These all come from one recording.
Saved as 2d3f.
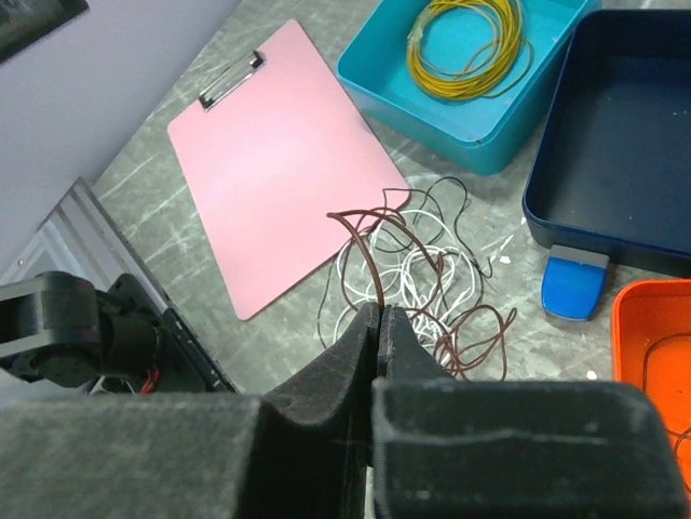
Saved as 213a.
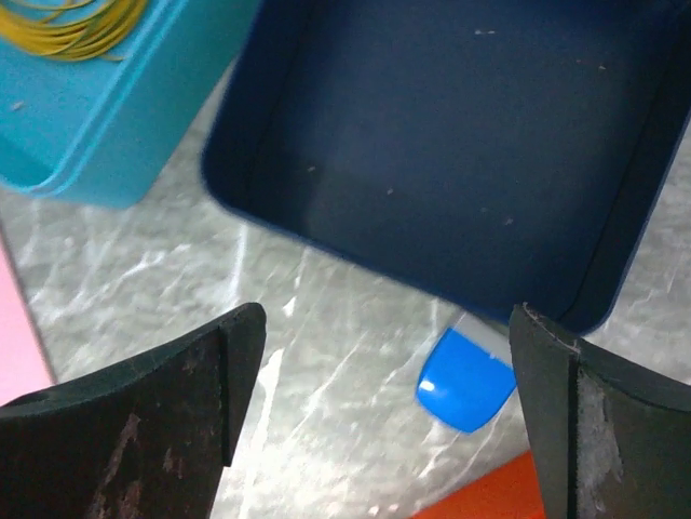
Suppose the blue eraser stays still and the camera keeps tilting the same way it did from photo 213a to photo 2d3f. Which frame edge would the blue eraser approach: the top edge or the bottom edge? the top edge
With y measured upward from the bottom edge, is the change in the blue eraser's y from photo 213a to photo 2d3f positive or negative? positive
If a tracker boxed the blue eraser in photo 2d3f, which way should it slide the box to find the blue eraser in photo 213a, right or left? left
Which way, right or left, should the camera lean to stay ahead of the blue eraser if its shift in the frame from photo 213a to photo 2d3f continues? right
